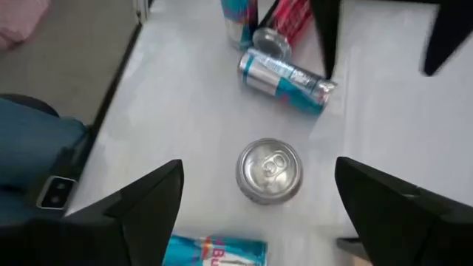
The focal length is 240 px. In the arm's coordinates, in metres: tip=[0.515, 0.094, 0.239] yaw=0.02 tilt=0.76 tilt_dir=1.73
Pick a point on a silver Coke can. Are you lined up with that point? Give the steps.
Silver Coke can: pixel (270, 163)
Where the gripper would land if lowered straight down: (264, 202)
Error right in the picture ≈ 0.008 m
Error up in the picture ≈ 0.034 m
Picture right, in the arm's axes = (cos(yaw), sin(yaw)) = (cos(0.02), sin(0.02)) = (1.000, 0.020)
Picture up, in the arm's axes = (-sin(yaw), cos(yaw)) = (-0.020, 1.000)
Move = error right · picture right + error up · picture up = 0.008 · (1.000, 0.020) + 0.034 · (-0.020, 1.000) = (0.007, 0.034) m
Target = tip + move = (0.515, 0.094) + (0.007, 0.034) = (0.522, 0.128) m
Distance to move = √(0.007² + 0.034²) = 0.035 m
Lined up (within 0.02 m)? 0.035 ≥ 0.02, so no
